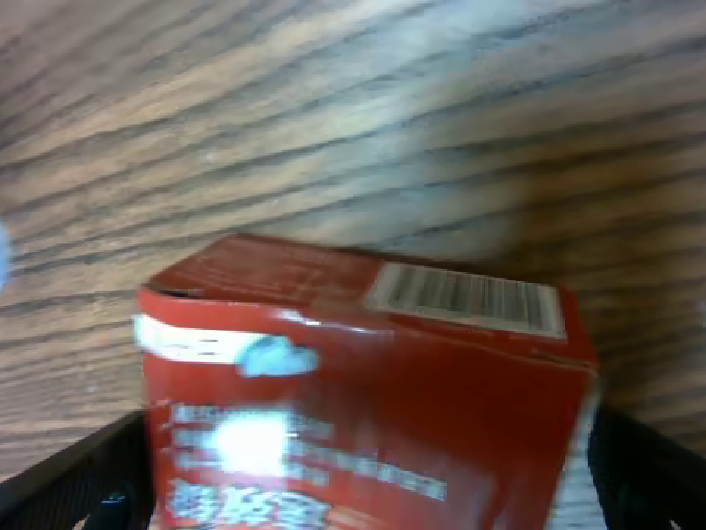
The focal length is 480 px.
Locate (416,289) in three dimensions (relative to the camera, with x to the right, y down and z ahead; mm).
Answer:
(11, 4, 83)

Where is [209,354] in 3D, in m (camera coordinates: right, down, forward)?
(-0.023, 0.014, 0.077)

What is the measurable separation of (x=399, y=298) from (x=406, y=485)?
30 millimetres

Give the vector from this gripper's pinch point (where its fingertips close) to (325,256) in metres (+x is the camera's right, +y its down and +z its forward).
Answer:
(-0.009, -0.036, 0.001)

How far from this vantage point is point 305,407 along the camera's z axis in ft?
0.250

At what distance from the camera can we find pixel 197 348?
0.253 ft

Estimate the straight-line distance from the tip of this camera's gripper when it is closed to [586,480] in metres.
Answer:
0.049

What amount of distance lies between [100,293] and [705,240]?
13.3 cm

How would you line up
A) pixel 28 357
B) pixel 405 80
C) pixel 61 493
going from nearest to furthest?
pixel 61 493
pixel 405 80
pixel 28 357

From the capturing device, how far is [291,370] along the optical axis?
0.246 feet

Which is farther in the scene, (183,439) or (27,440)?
(27,440)

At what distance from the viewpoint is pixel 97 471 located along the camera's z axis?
76 millimetres

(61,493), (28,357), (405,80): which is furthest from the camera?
(28,357)

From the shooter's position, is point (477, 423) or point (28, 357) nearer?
point (477, 423)

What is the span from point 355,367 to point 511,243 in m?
0.041

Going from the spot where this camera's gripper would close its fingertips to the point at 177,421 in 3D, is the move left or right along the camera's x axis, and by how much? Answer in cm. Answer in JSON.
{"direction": "left", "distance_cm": 3.3}

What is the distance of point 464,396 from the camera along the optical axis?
6.9 cm

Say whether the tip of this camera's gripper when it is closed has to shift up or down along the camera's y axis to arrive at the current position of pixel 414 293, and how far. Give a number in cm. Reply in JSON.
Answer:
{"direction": "up", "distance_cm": 3.0}

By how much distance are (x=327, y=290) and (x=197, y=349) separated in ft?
0.074

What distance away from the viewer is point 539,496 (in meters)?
0.070

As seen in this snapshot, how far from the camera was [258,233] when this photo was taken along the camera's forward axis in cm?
10.5

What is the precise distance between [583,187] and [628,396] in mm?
43

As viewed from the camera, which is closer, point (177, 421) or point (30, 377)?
point (177, 421)

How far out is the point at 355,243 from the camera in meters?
0.100

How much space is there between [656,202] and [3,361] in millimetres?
168

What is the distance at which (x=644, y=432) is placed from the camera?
78 millimetres

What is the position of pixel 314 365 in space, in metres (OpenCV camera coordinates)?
(-0.006, 0.016, 0.074)
